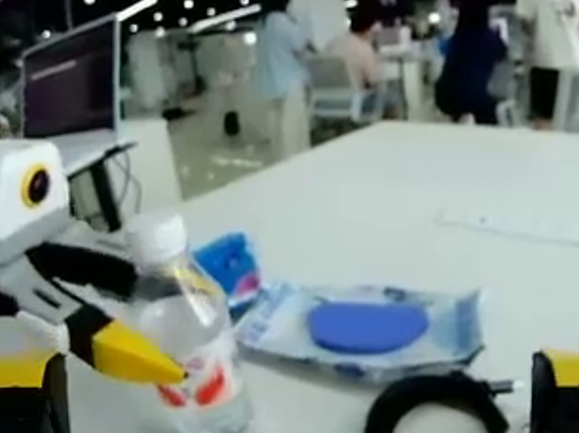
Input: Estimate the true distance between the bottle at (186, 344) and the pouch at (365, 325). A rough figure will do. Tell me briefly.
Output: They're about 0.19 metres apart.
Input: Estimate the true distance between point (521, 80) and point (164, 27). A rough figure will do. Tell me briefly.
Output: They're about 4.81 metres apart.
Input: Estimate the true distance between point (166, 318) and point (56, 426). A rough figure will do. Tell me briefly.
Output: They're about 0.12 metres apart.
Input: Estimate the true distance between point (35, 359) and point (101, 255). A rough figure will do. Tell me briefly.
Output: They're about 0.17 metres apart.
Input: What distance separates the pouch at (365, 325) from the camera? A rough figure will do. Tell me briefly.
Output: The pouch at (365, 325) sits about 0.34 metres away.
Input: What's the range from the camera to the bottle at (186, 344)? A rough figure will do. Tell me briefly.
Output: Estimated at 0.20 metres.
